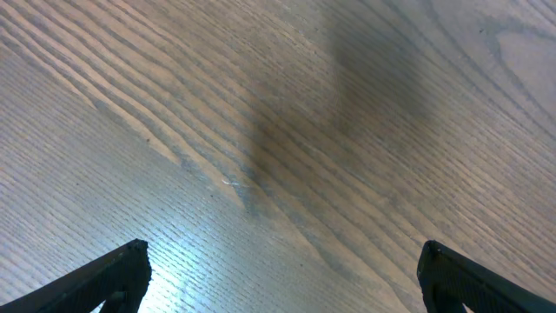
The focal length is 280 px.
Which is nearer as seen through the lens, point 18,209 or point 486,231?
point 18,209

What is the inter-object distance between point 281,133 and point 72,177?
6.37 inches

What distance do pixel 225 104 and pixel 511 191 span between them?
0.256 meters

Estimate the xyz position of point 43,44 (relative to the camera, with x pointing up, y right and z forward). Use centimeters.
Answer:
(8.8, -18.5, 21.9)

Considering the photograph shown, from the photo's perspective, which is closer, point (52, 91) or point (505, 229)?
point (52, 91)

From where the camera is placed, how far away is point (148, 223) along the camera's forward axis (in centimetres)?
21.2

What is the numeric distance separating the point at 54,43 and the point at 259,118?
172 mm

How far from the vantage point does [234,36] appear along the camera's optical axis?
23.5 centimetres

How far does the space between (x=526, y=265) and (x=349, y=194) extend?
16.3 centimetres

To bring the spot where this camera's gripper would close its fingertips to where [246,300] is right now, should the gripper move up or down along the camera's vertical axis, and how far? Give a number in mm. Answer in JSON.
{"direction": "down", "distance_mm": 74}

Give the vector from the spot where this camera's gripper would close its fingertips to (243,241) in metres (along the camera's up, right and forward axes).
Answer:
(-0.031, -0.027, 0.121)

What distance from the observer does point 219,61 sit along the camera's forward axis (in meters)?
0.232

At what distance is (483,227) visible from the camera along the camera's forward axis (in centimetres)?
23.6

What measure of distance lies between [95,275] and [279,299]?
0.558 feet

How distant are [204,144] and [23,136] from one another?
13.4 cm

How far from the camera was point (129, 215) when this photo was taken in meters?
0.211

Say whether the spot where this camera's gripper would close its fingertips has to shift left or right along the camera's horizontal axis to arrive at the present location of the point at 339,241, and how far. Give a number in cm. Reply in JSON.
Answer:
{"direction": "right", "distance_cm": 4.8}

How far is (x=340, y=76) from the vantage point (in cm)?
24.0

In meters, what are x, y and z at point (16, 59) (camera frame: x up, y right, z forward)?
(0.075, -0.203, 0.216)

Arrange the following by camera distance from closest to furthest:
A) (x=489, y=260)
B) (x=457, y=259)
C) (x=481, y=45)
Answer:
1. (x=457, y=259)
2. (x=489, y=260)
3. (x=481, y=45)

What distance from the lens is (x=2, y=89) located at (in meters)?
0.212

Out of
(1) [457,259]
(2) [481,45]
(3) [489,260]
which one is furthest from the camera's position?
(2) [481,45]

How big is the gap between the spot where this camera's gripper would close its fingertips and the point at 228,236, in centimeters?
13.0

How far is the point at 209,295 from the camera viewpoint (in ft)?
0.688

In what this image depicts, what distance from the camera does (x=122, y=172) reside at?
214 mm

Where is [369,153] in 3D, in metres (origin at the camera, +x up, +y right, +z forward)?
(0.003, 0.075, 0.235)
